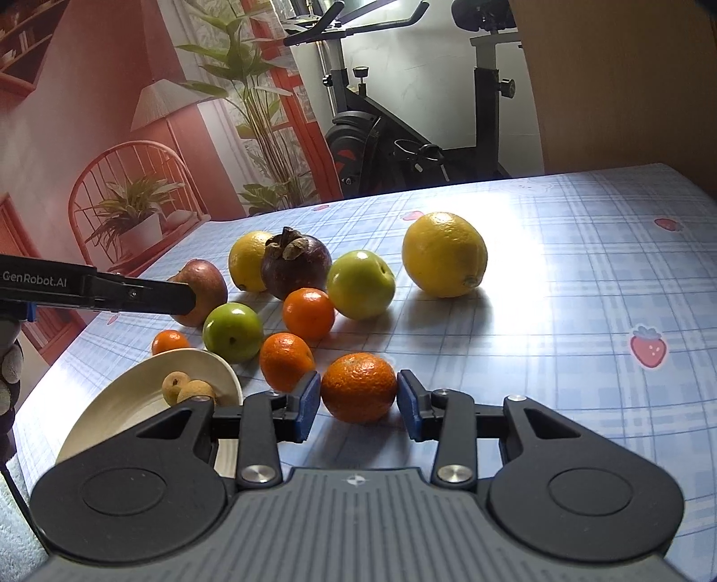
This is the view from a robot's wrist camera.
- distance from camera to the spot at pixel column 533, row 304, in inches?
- 7.5 in
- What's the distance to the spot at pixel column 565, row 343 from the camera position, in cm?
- 15.7 cm
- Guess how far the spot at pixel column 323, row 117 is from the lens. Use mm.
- 1198 mm
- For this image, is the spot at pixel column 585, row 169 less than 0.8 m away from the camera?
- Yes
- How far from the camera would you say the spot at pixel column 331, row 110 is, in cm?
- 118.8 cm
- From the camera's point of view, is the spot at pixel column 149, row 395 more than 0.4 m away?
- No
